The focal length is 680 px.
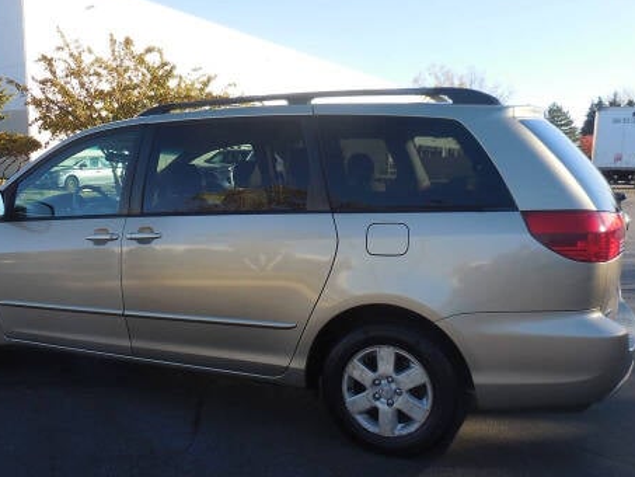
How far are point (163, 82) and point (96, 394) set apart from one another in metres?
20.0

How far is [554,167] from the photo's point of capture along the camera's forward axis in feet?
11.2

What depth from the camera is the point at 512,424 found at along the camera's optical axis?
3.99 m

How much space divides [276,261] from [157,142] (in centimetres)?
114

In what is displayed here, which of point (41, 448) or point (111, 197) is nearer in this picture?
point (41, 448)

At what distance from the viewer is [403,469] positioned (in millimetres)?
3391

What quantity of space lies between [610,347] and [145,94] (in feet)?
70.1

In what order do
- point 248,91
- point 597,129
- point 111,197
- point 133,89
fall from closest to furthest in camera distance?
1. point 111,197
2. point 133,89
3. point 597,129
4. point 248,91

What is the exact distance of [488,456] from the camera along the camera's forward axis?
11.7ft

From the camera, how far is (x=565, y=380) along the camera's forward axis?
10.8 ft

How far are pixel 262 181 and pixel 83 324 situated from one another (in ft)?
4.98

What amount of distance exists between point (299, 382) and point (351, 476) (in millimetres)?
619

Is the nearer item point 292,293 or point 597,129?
point 292,293

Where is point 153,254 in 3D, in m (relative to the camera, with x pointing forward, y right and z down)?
(3.90, -0.96, 0.09)

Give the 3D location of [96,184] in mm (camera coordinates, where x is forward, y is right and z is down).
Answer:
(4253, -1412, -345)

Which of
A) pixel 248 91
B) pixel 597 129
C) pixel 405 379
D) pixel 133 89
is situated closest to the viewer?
pixel 405 379

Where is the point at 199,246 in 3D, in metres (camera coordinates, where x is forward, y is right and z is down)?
(3.77, -0.66, 0.04)

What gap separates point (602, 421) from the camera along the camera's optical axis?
407 cm

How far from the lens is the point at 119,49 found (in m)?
23.6

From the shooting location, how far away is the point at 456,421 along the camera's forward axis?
11.3ft

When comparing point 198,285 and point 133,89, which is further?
point 133,89

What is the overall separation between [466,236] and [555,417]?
1.53 m

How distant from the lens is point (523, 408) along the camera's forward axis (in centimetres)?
342
